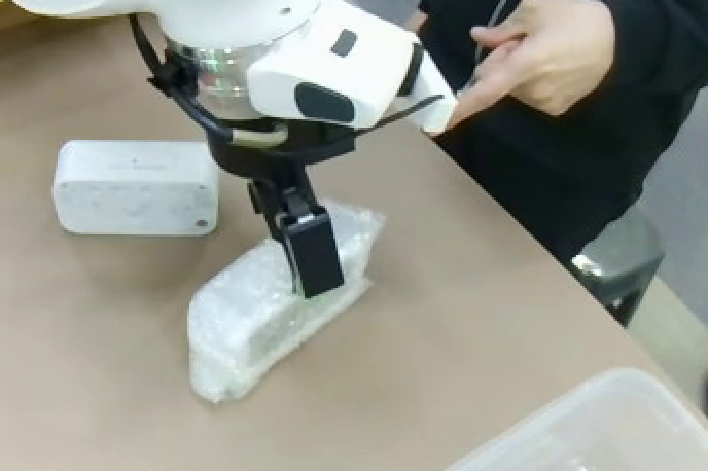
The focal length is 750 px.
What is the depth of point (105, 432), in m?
0.52
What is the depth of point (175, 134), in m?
0.71
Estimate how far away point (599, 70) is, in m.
0.53
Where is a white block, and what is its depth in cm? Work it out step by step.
Location: (118, 188)
Opposite edges: (54, 187), (216, 190)
Size in the image = sqrt((216 - 54)^2 + (190 - 187)^2) = 162 px
Actual size ≈ 13.3 cm
Depth = focal length * actual size / size in the image = 750 * 13.3 / 162 = 61.6 cm
